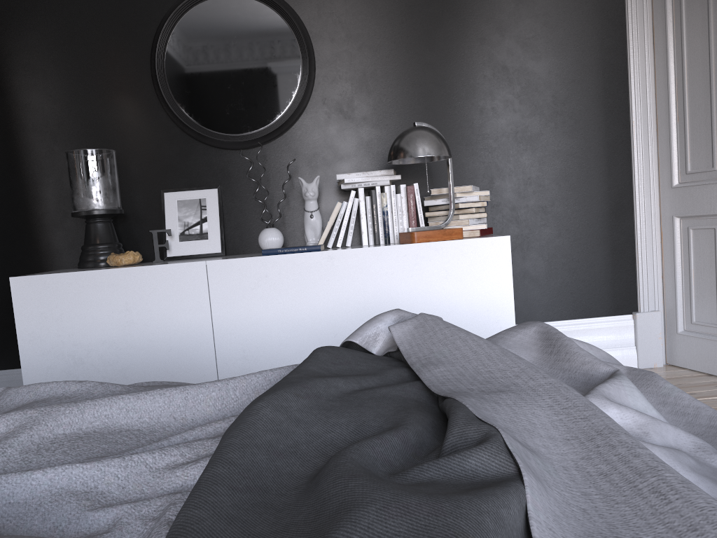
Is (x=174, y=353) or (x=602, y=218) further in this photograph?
(x=602, y=218)

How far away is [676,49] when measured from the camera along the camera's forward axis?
3.48 m

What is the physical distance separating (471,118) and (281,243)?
4.39 feet

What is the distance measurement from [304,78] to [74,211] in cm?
145

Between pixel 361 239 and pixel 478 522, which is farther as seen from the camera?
pixel 361 239

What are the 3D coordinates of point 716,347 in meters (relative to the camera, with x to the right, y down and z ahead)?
(1.97, 0.36, 3.41)

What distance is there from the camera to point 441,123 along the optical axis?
3.60 metres

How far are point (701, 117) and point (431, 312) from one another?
6.11ft

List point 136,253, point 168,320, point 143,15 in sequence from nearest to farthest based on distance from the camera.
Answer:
point 168,320 < point 136,253 < point 143,15

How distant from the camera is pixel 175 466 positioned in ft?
2.82

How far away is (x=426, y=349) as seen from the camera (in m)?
1.26

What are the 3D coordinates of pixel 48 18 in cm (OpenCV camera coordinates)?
(-173, -147, 346)

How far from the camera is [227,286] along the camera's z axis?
9.77 feet

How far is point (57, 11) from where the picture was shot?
3459 millimetres

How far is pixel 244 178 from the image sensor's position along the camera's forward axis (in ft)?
11.8

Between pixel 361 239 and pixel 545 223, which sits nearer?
pixel 361 239

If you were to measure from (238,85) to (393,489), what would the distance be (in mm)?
3314

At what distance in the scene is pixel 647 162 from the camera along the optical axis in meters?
3.67

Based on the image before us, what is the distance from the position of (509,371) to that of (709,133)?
297cm

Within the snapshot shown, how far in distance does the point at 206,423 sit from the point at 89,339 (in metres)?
2.12

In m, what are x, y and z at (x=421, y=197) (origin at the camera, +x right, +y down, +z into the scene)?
(0.37, -0.49, 3.64)

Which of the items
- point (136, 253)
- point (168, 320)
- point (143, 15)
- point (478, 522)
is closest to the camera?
point (478, 522)

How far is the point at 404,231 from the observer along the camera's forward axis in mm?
3322
